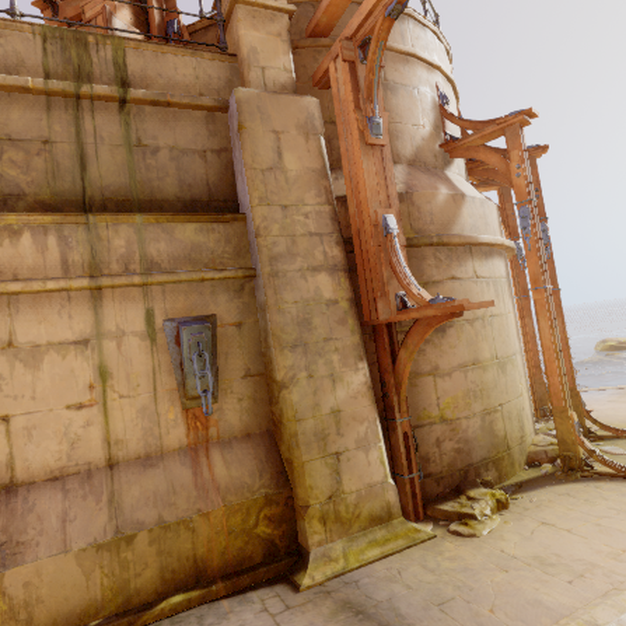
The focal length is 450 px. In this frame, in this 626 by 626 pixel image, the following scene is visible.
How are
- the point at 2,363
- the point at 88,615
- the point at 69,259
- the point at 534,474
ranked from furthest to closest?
the point at 534,474 → the point at 69,259 → the point at 2,363 → the point at 88,615

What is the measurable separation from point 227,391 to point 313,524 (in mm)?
1620

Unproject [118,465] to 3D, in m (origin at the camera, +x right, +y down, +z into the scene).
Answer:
(-1.89, 1.48, 4.44)

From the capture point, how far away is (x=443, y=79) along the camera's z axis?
732 cm

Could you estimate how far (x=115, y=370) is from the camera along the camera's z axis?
4.52 metres

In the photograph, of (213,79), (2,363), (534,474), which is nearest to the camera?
(2,363)

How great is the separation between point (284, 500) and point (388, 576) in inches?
47.5

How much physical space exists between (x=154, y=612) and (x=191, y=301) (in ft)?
9.43

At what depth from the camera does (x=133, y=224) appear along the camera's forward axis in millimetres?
4736

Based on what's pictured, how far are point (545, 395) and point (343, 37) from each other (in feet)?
24.9

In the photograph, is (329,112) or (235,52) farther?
(329,112)

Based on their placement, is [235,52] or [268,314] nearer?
[268,314]

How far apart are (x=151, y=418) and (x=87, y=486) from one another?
80 cm

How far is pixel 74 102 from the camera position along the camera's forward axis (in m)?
4.81

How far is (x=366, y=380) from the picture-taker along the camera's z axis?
5.07 metres

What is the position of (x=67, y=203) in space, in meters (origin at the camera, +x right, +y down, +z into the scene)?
(-2.54, -1.14, 4.69)

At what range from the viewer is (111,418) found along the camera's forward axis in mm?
4467

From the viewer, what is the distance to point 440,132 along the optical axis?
6.94 meters

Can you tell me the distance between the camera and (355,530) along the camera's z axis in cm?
464

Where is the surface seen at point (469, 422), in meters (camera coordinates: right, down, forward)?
(2.05, 1.42, 5.83)

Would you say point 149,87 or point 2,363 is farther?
point 149,87

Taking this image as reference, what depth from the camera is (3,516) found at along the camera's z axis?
392 centimetres

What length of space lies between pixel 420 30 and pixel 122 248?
19.0ft
